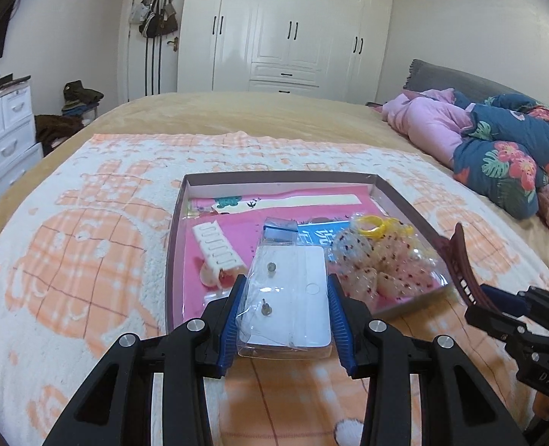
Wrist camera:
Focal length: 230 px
Question: Depth check: is point <389, 69> in front of point <419, 87> from the camera's point of view? Reply YES or NO.
Answer: NO

Question: Which of point <141, 220> and point <273, 110> is at the greater distance from the camera?
Answer: point <273, 110>

Question: depth from camera for point <225, 108>
Answer: ~847mm

Question: distance camera point <235, 415>
Answer: ~114mm

Question: Please tell me the depth of point <306, 53> as seen from the camera.
Answer: ~2059mm

